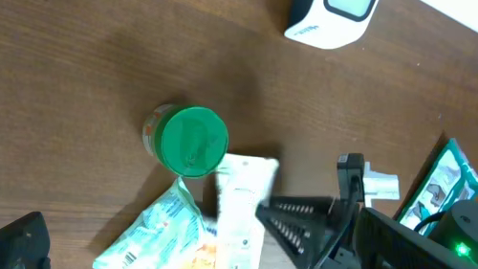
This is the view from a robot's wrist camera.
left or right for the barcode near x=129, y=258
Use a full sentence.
In the photo, the barcode near x=129, y=258 is found to the left of the gripper.
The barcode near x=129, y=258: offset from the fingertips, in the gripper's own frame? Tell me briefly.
Shift 3.1 in left, 8.2 in down and 6.2 in forward.
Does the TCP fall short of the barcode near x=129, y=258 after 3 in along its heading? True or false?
True.
